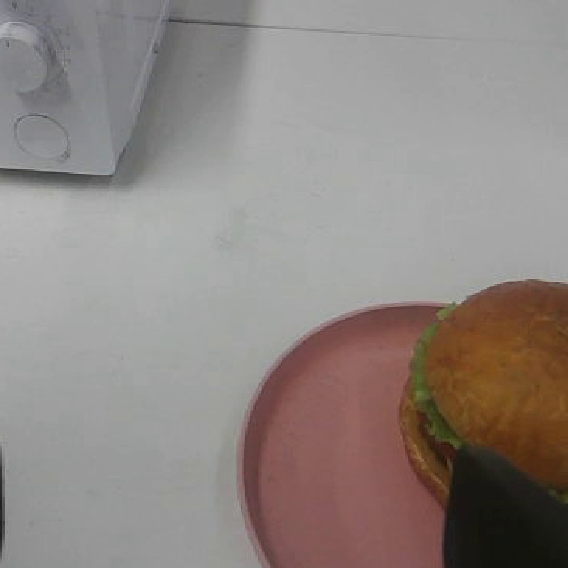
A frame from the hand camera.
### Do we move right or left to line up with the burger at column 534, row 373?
From what I can see, right.

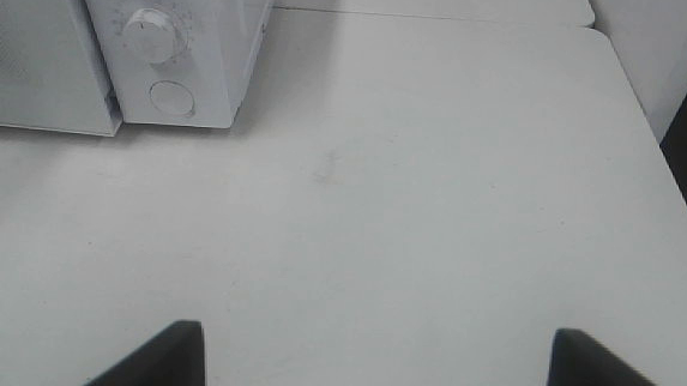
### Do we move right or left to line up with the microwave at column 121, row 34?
From what I can see, left.

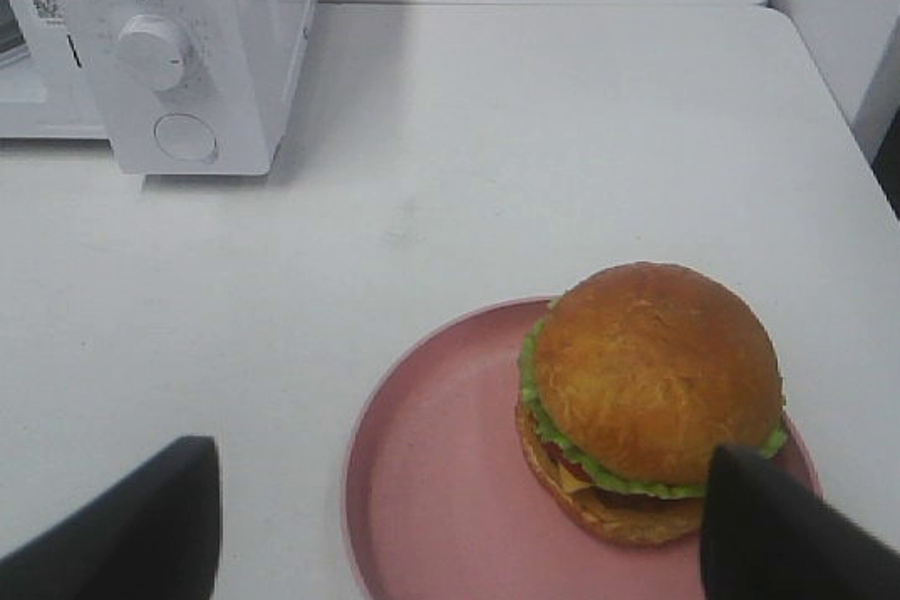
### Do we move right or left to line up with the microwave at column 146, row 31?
From what I can see, left.

